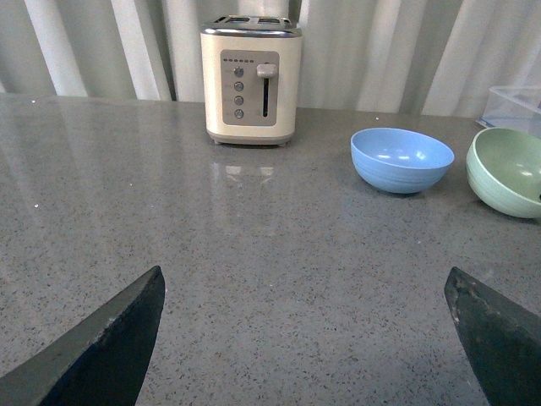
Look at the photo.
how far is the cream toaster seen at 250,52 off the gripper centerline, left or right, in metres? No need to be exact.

That's 0.04 metres left.

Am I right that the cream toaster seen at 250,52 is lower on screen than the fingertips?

No.

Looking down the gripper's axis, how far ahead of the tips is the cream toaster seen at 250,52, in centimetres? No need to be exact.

About 44 centimetres.

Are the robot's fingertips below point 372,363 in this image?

No.

